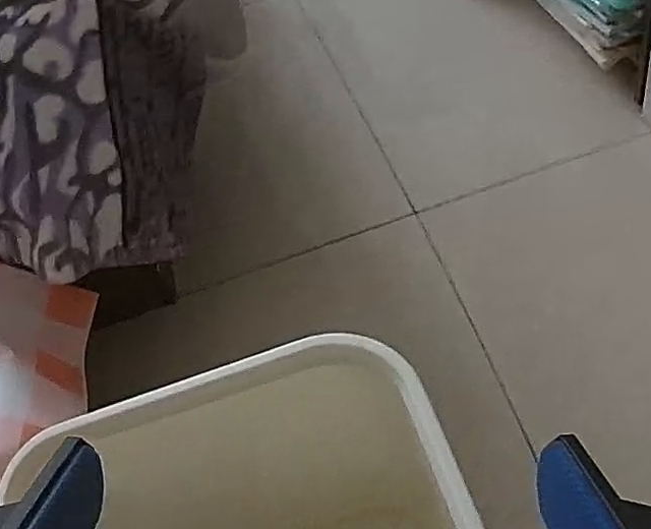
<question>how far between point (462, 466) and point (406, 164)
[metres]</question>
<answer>approx 0.371 metres</answer>
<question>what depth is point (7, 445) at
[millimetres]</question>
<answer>It's roughly 316 millimetres from the lens.</answer>
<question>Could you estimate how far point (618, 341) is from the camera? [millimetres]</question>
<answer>548 millimetres, roughly.</answer>
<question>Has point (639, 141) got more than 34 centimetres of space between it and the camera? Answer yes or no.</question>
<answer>Yes</answer>
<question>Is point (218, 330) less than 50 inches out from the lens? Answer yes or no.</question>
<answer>Yes</answer>
